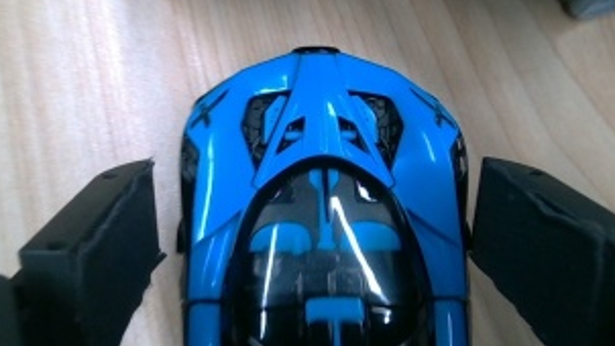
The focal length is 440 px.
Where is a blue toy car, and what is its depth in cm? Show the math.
Location: (322, 233)
Edge pixels: (179, 227), (464, 219)
Span in pixels = √((464 - 179)² + (227 - 219)²) = 285 px
Physical span ≈ 5.6 cm
Distance = focal length × physical span / span in pixels = 440 × 5.6 / 285 = 8.6 cm
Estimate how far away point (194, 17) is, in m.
0.134
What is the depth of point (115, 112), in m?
0.129
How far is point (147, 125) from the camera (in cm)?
12.8
